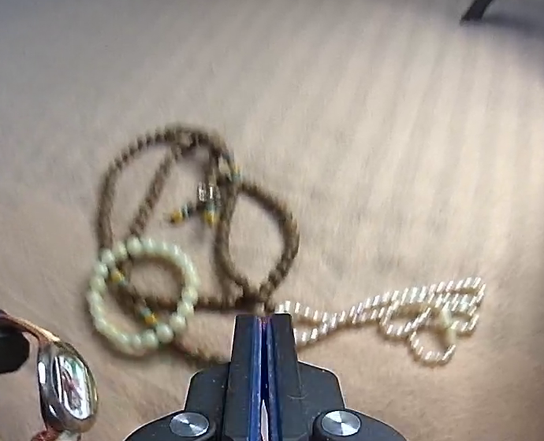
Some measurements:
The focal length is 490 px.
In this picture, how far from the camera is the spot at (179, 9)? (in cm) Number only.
37.6
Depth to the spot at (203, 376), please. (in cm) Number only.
10.0
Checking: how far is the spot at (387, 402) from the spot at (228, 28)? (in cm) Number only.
28.9
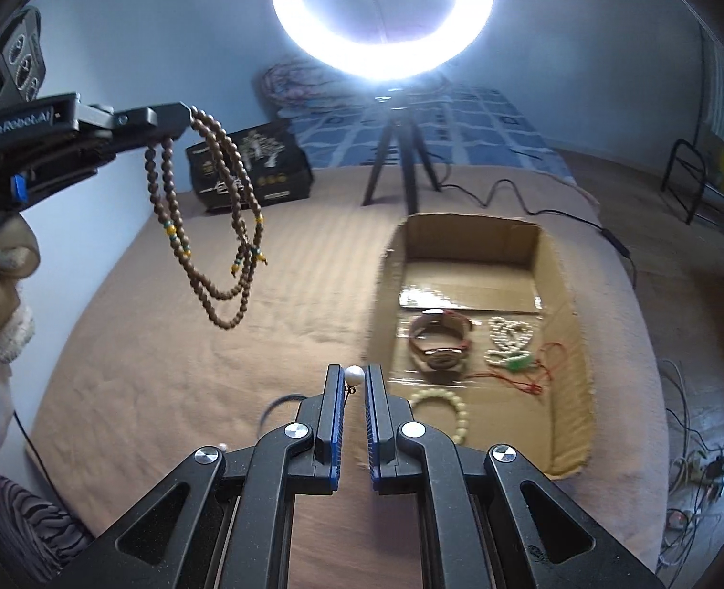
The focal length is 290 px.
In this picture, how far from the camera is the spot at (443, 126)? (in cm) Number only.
70.9
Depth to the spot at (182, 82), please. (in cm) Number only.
58.4
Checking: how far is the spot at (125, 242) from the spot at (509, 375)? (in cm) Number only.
80.0
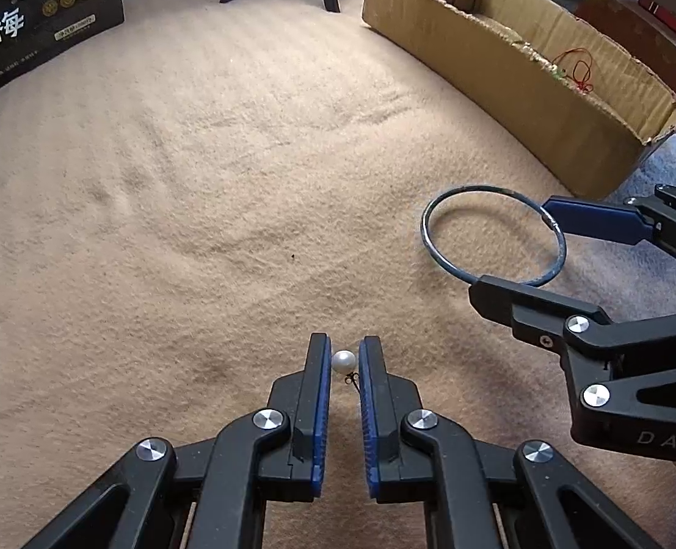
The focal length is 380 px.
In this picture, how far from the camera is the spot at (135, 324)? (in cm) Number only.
14.0
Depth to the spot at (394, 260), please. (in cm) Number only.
16.6
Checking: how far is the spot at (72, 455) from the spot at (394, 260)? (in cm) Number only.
16.4
